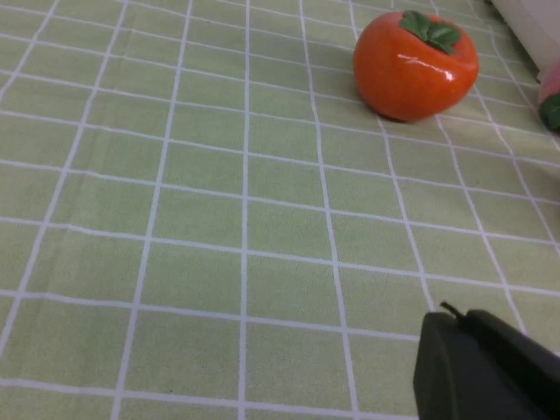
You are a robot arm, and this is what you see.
Depth to pixel column 431, row 80, please. (Unit: inches) Round it.
Answer: 13
Quick one: depth of pixel column 349, row 227 (inches)? Round it.
Answer: 11
Pixel column 227, row 359 is less than 4 inches from camera, true? Yes or no?
Answer: no
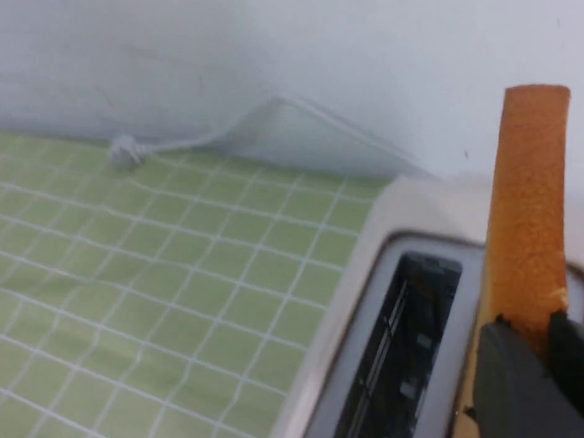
Depth to pixel column 252, row 277, please. (Unit: inches) Round it.
Answer: 21
Quick one: depth of pixel column 557, row 66 (inches)? Round it.
Answer: 16
Pixel column 128, row 48 is less than 44 inches from camera, true? Yes or no?
Answer: yes
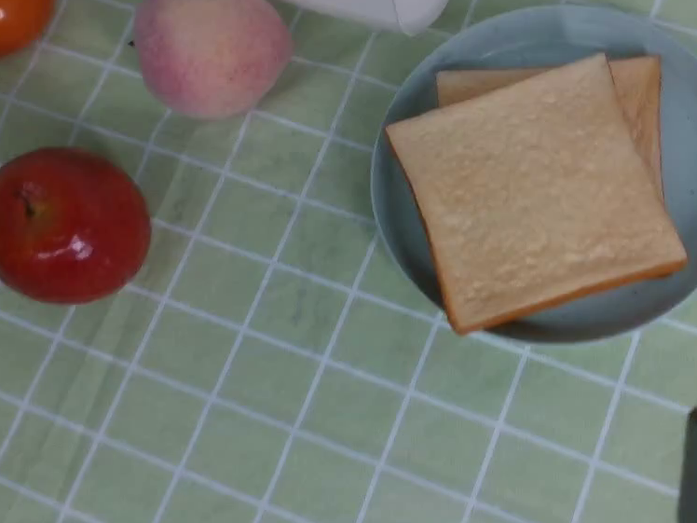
Depth to pixel column 327, row 486, please. (Unit: inches) Round it.
Answer: 17
Quick one: depth of pixel column 492, row 28 (inches)? Round it.
Answer: 18
Pixel column 49, row 53 is less than 37 inches from camera, true? Yes or no?
Answer: yes
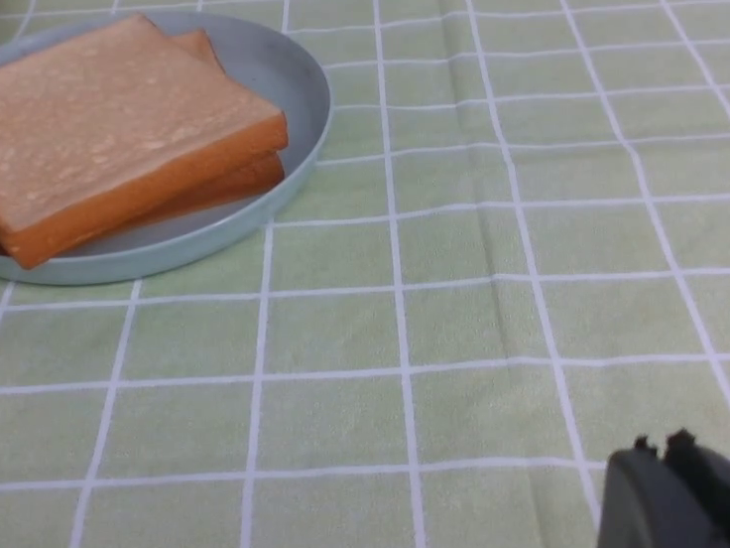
Depth to pixel column 222, row 97, please. (Unit: inches) Round it.
Answer: 14
Quick one: depth of pixel column 265, row 260 (inches)? Round it.
Answer: 13
Pixel column 130, row 4 is less than 8.6 inches from camera, true? Yes or no?
Answer: no
